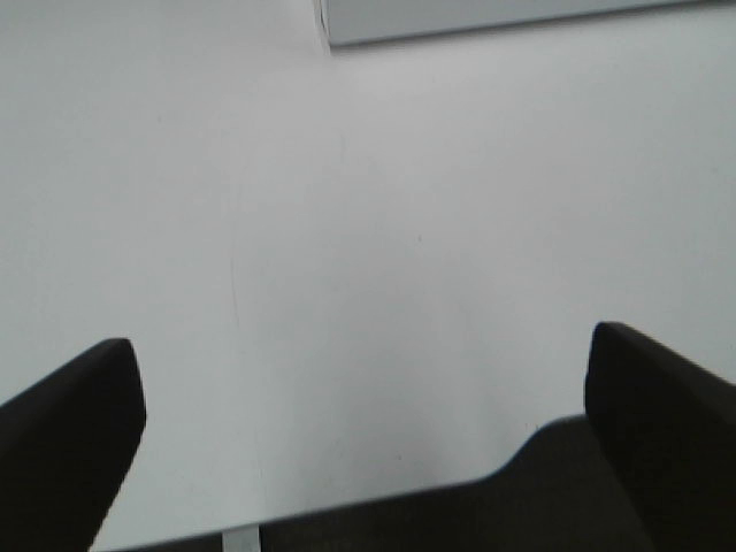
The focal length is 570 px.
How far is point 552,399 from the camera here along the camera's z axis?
346 mm

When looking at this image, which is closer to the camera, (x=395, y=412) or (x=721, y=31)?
(x=395, y=412)

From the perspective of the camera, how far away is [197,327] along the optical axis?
1.207ft

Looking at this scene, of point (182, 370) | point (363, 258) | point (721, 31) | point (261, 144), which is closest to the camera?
point (182, 370)

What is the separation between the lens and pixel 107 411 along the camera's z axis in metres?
0.106

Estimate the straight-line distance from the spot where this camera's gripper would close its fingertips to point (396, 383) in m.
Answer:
0.236

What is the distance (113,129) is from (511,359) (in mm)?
338

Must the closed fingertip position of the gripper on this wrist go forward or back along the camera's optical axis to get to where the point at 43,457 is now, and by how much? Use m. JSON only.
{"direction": "back", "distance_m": 0.035}

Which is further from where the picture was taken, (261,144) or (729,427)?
(261,144)

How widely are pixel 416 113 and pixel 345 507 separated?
286mm

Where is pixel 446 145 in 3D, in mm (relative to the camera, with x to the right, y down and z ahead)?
(62, -80, 432)

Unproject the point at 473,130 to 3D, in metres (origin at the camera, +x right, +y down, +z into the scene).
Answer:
(0.083, -0.093, 0.438)

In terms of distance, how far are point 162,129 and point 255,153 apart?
76mm

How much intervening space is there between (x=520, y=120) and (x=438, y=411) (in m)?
0.234

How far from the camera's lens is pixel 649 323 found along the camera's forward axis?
1.205ft

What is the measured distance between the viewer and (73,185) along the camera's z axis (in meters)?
0.417

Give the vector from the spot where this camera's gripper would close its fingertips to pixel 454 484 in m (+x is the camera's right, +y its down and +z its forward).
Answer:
(0.050, 0.101, 0.203)

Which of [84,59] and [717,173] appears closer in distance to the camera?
[717,173]

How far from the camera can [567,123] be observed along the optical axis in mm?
441

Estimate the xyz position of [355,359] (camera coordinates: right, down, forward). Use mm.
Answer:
(-6, 68, 358)

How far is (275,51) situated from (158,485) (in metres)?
0.338

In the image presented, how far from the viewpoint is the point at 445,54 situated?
0.471 metres

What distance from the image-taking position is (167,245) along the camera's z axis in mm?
395

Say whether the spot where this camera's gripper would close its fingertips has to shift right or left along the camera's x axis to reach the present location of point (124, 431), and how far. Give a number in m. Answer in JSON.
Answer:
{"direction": "left", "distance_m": 0.047}

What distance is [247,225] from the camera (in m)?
0.402

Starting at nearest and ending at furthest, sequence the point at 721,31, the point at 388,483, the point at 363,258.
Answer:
the point at 388,483, the point at 363,258, the point at 721,31

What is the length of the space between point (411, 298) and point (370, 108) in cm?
16.3
